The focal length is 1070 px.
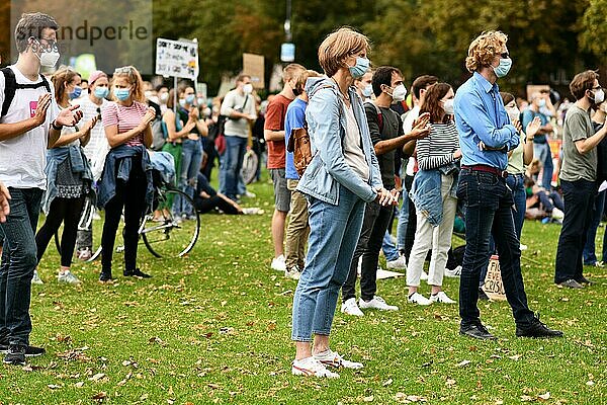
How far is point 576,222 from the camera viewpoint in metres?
11.6

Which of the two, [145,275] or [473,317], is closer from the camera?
[473,317]

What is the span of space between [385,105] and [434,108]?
1.82ft

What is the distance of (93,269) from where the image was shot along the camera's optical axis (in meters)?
12.5

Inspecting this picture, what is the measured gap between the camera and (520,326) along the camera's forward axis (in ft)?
27.9

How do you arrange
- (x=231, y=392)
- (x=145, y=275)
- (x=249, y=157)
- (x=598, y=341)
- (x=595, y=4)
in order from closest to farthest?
(x=231, y=392), (x=598, y=341), (x=145, y=275), (x=595, y=4), (x=249, y=157)

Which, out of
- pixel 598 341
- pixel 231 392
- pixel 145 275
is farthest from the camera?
pixel 145 275

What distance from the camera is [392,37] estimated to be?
170ft

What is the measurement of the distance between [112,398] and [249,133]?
1502cm

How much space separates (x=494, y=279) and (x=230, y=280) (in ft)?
9.67

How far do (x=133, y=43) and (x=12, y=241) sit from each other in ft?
184

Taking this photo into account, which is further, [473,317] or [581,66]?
[581,66]

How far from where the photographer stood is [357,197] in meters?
7.02

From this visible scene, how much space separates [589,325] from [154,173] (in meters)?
5.10

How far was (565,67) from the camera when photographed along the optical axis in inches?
1711

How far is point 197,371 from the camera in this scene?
24.1ft

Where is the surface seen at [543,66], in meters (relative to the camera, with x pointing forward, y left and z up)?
(43.06, -9.64, 5.46)

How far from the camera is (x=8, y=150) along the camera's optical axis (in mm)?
7461

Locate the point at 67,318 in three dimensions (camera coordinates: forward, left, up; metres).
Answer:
(9.38, 2.06, -1.01)

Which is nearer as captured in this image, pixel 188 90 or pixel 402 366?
pixel 402 366

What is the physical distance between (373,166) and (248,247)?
24.9 ft

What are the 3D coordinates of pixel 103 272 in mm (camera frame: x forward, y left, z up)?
(11562, 2152, -757)

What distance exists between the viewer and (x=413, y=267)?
10.3m
